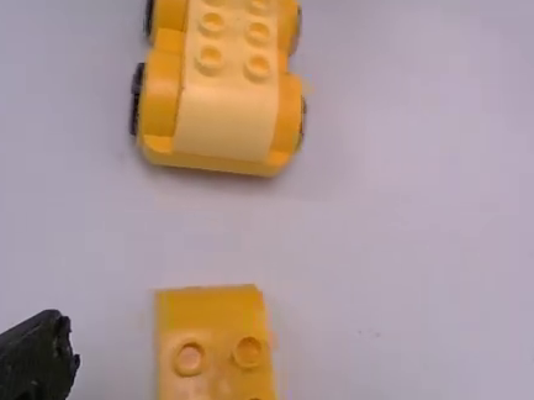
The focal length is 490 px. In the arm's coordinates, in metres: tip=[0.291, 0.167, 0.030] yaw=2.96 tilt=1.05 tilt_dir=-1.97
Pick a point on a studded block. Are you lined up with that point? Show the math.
Studded block: at (217, 368)
Where the gripper would land if lowered vertically: (246, 371)
Offset right in the image ~ -0.008 m
Offset up in the image ~ 0.001 m
Image right, in the arm's axes = (cos(yaw), sin(yaw)) = (cos(2.96), sin(2.96)) = (-0.984, 0.181)
Image up, in the arm's axes = (-sin(yaw), cos(yaw)) = (-0.181, -0.984)
Move = offset right * image right + offset up * image up = -0.008 * (-0.984, 0.181) + 0.001 * (-0.181, -0.984) = (0.008, -0.002) m
Target = tip + move = (0.291, 0.167) + (0.008, -0.002) = (0.299, 0.165) m
Length of the move = sqrt(0.008**2 + (-0.002)**2) = 0.008 m
Lined up (within 0.02 m)? 0.008 < 0.02, so yes
